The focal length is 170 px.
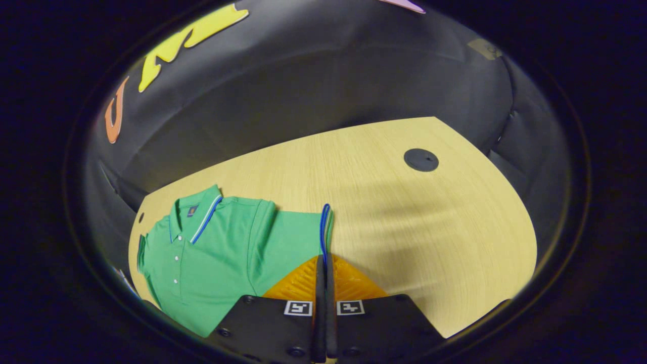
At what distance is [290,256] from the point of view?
0.152 metres

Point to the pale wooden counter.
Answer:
[384, 202]

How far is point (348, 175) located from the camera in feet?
0.678

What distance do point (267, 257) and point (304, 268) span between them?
0.064 metres

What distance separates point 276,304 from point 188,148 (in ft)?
1.376

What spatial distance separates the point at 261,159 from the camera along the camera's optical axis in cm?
29.2

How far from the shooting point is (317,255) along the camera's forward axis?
13.8 cm

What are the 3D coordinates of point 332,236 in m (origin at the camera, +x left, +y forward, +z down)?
(-0.009, 0.151, 0.055)

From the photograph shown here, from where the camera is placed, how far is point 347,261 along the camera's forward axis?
130mm

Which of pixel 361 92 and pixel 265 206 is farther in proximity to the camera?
pixel 361 92

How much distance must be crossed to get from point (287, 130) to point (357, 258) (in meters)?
0.287

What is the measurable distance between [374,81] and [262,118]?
0.740 ft

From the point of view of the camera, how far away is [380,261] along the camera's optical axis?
4.78 inches

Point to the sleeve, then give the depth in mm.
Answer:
(297,233), 168 mm

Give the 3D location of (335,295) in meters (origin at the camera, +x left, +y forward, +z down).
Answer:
(-0.007, 0.075, 0.073)

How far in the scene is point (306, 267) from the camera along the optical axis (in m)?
0.116

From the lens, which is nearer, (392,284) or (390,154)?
(392,284)

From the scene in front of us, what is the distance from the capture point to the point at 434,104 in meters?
0.255
